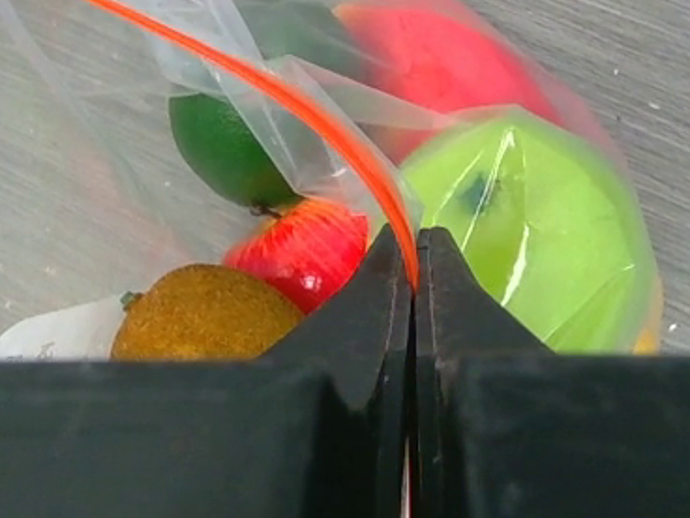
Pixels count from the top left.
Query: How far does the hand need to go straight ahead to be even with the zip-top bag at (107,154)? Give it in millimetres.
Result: Around 124 mm forward.
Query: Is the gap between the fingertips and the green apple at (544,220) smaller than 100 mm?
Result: Yes
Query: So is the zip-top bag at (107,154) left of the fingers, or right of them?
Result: Going by the photo, left.
